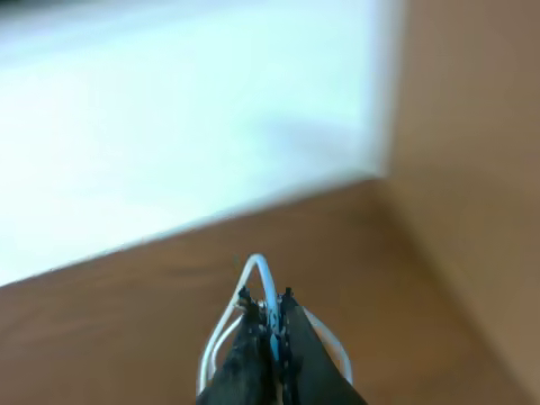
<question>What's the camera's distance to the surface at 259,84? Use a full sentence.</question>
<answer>Measured from the camera, the surface at 259,84 is 0.504 m away.</answer>
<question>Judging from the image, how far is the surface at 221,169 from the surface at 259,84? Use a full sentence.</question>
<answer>The 3D distance between the surface at 221,169 and the surface at 259,84 comes to 0.151 m.</answer>
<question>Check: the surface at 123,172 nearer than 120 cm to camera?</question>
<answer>yes</answer>
